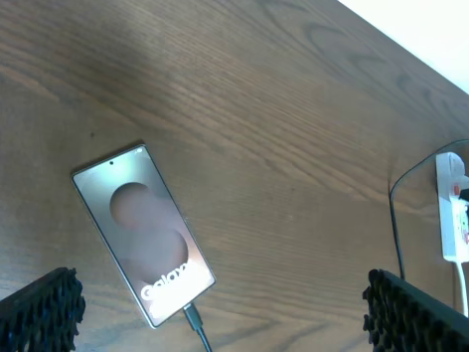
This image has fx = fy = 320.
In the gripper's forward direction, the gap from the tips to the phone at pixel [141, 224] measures 0.186 m.
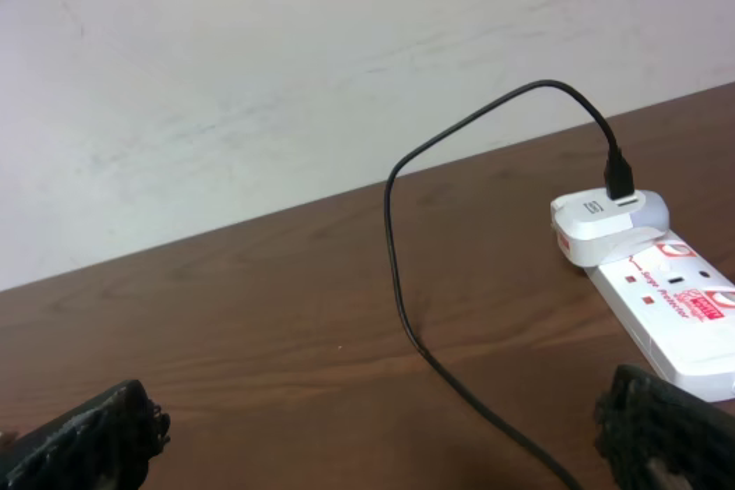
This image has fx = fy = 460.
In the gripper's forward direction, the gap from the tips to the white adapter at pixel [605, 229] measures 0.208 m.
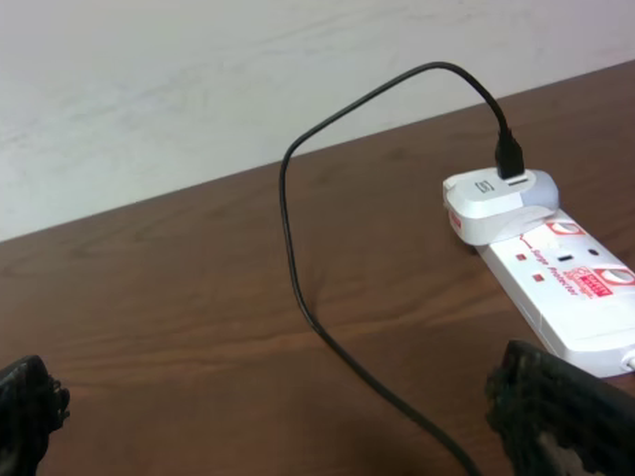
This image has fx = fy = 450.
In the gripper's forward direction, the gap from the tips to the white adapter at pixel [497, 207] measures 0.209 m.
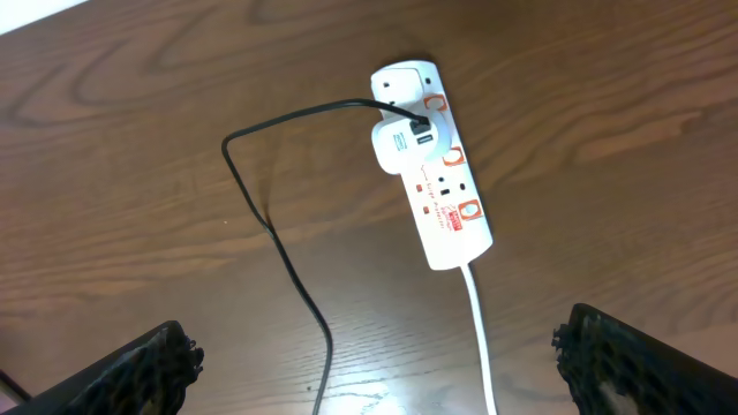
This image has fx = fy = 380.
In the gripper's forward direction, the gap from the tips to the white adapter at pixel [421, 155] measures 0.251 m.
